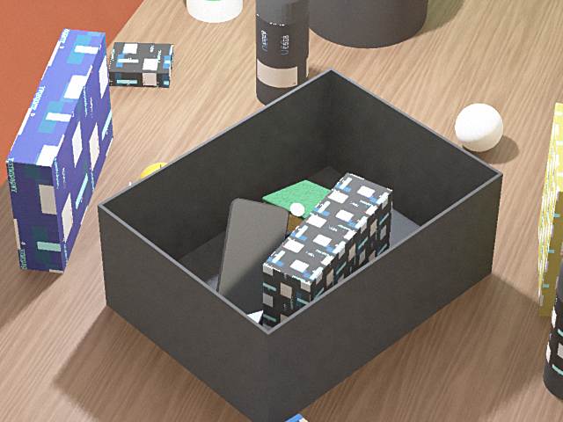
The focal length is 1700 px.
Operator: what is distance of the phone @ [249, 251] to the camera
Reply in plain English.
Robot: That's 2.11 m.
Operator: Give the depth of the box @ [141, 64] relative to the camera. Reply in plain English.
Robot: It's about 2.50 m away.
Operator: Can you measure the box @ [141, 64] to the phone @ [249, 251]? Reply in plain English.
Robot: Roughly 0.50 m.
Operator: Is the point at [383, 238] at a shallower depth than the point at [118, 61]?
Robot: yes
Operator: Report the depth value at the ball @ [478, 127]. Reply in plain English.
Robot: Maybe 2.35 m.
